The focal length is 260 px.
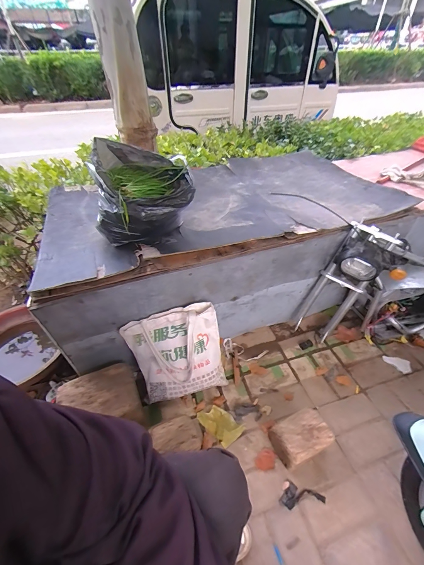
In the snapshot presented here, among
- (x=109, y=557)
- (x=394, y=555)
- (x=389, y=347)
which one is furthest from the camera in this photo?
(x=389, y=347)

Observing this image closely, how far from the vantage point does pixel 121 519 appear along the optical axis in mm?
283

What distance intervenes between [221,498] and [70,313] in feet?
2.08

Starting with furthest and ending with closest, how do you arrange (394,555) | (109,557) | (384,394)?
1. (384,394)
2. (394,555)
3. (109,557)

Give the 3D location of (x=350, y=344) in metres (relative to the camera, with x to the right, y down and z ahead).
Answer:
(0.610, 0.275, 1.147)

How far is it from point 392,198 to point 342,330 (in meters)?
0.61

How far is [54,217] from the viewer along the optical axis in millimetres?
1039

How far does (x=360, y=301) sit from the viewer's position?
1.25 metres

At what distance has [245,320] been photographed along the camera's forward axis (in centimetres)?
114.5

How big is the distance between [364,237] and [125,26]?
1370mm

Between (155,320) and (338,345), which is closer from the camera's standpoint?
(155,320)

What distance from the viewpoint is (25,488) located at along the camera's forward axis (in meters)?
0.17

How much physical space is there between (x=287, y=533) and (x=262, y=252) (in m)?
0.80

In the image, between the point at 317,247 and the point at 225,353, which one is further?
the point at 225,353

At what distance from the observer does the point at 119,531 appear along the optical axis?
11.01 inches

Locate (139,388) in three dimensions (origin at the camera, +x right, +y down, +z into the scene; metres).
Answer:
(-0.298, 0.439, 1.077)

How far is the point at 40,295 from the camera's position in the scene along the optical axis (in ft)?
2.29

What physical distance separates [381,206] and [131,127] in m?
1.24

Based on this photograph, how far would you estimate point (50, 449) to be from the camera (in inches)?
8.01

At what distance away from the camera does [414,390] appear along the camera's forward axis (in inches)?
39.06

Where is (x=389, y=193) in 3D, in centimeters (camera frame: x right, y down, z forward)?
(78.8, -39.4, 115.9)

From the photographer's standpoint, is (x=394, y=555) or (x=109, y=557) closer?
(x=109, y=557)

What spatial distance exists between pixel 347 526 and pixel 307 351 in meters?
0.55
